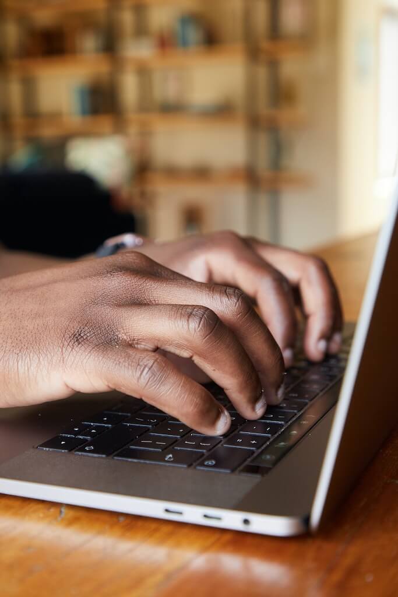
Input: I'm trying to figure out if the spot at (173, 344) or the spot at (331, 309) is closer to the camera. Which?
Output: spot at (173, 344)
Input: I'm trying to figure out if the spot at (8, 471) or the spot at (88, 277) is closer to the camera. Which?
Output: spot at (8, 471)
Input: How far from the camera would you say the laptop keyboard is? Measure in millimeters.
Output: 561
